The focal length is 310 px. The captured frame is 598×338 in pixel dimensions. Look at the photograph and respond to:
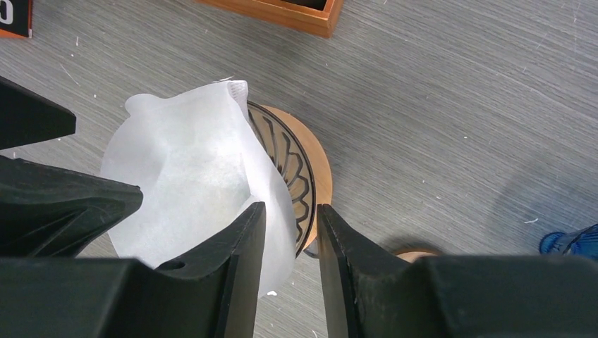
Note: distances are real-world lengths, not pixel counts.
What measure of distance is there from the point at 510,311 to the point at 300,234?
149 mm

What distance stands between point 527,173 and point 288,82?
0.820 feet

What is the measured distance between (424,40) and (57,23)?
1.362 ft

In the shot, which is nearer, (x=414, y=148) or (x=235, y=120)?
(x=235, y=120)

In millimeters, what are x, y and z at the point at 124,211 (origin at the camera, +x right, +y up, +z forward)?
(-81, -18, 143)

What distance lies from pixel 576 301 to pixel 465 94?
0.31 meters

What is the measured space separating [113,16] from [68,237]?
0.33 meters

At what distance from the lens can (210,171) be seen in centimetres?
16.1

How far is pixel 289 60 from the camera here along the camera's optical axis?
0.32m

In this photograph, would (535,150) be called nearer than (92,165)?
Yes

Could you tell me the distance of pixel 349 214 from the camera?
1.041ft

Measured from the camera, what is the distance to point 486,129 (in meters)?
0.29

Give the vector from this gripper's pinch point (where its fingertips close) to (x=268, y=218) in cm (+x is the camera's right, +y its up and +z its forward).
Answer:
(-1.1, -0.6, 0.8)

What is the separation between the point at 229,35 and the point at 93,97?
0.18m

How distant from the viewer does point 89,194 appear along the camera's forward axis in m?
0.11

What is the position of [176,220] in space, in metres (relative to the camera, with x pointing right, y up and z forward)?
(-0.067, -0.027, 0.172)

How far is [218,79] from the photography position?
33.1cm

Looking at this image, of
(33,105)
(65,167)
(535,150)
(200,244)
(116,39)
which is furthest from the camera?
(65,167)

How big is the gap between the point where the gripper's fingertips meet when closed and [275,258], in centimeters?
3.1

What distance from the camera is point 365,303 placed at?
0.163ft

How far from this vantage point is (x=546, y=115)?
28.3 cm

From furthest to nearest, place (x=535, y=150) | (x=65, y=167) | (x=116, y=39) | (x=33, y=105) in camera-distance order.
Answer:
(x=65, y=167) > (x=116, y=39) > (x=535, y=150) > (x=33, y=105)

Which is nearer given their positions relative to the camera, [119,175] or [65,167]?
[119,175]

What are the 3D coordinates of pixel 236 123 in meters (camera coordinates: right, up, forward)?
(-0.028, 0.024, 0.147)

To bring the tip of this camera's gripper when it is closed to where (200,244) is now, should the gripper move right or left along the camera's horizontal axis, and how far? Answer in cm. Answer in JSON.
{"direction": "left", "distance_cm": 2.6}

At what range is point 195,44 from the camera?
1.089ft

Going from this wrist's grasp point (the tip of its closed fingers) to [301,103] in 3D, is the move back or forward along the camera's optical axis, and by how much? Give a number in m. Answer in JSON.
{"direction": "forward", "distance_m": 0.169}
